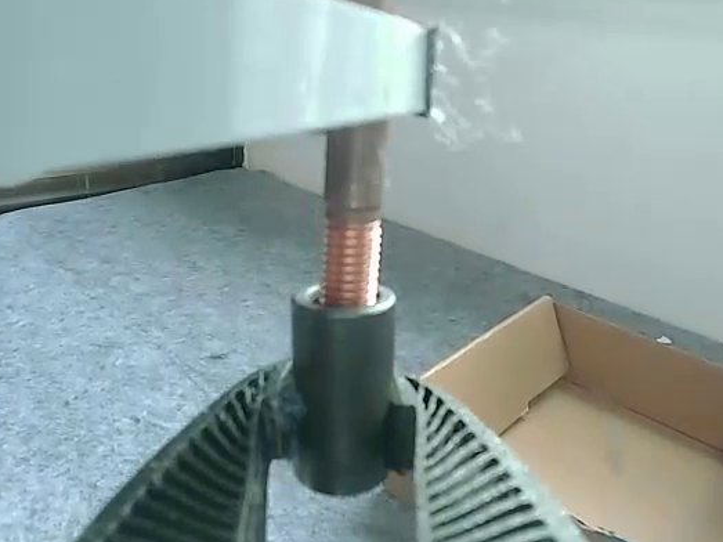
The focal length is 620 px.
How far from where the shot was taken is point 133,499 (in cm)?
8.5

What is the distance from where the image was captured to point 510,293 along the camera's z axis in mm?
501

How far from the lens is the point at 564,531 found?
82 mm

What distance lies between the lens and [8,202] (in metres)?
0.64

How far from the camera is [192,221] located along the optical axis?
62.4 centimetres

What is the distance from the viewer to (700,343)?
1.451ft

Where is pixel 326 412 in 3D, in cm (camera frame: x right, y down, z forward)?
(-0.6, 2.5, 10.8)

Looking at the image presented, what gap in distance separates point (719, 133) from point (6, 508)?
46.3cm

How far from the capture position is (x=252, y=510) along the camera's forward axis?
0.09 metres

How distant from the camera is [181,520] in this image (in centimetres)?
8.5

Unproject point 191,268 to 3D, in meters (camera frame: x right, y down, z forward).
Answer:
(-0.142, -0.002, 0.525)

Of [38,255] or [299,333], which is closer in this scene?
[299,333]

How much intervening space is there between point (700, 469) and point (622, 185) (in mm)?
221

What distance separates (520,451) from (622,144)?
0.25m

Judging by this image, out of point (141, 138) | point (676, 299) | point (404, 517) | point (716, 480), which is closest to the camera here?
point (141, 138)

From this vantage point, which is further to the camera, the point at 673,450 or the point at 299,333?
the point at 673,450

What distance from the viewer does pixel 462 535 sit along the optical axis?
83mm

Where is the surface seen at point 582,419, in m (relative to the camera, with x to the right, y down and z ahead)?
(0.126, 0.085, 0.354)

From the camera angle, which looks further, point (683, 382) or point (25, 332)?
point (25, 332)

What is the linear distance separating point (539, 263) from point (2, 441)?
407mm

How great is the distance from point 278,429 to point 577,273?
1.468 feet

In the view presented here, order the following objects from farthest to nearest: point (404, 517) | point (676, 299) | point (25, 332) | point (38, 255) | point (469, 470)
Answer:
point (38, 255)
point (676, 299)
point (25, 332)
point (404, 517)
point (469, 470)

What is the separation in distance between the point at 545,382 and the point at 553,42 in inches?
10.47
